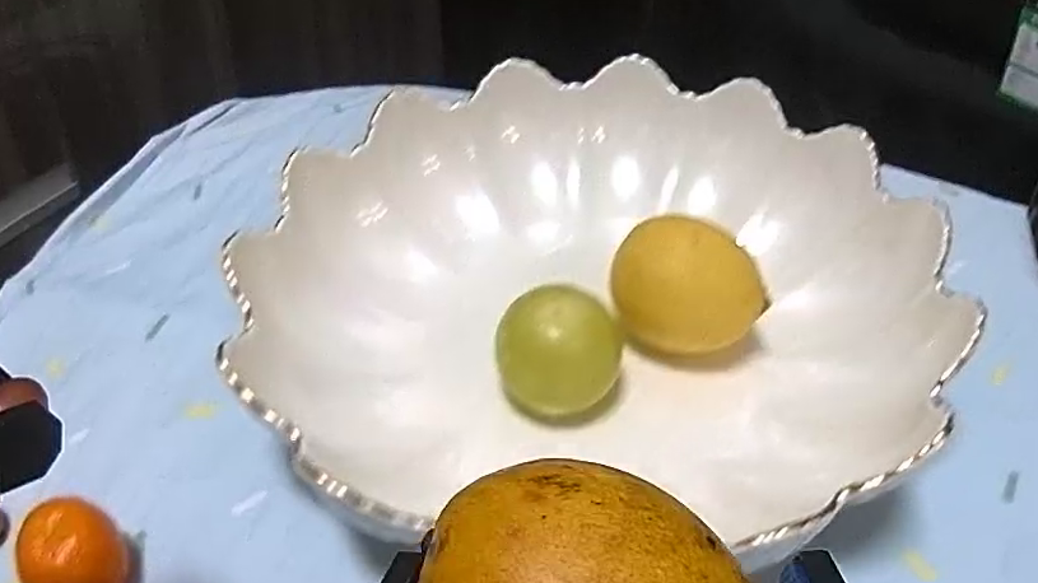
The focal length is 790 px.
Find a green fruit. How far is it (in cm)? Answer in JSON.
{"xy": [559, 337], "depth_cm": 27.7}
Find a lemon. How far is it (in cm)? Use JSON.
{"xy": [687, 285], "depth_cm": 29.2}
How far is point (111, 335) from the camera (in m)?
0.323
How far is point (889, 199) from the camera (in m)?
0.321
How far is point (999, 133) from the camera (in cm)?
46.2
